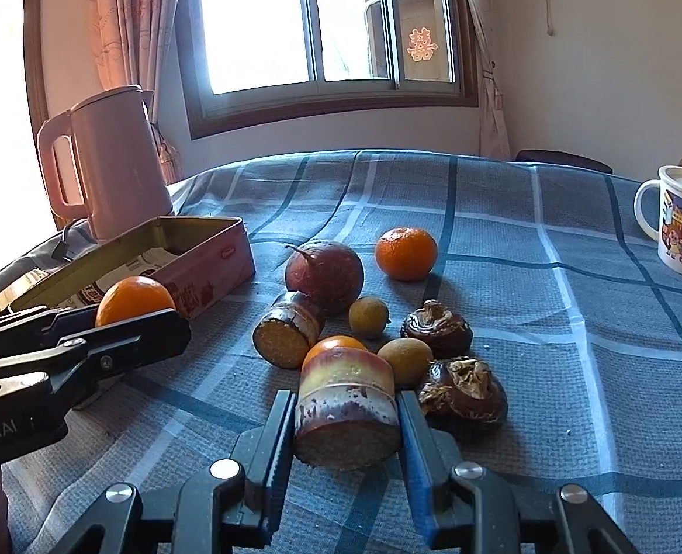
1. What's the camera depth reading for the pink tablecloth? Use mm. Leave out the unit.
not in frame
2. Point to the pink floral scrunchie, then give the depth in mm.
can't see any pink floral scrunchie
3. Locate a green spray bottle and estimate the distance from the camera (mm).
not in the image
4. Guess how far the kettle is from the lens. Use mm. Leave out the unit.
421
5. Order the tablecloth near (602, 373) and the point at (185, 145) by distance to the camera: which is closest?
tablecloth near (602, 373)
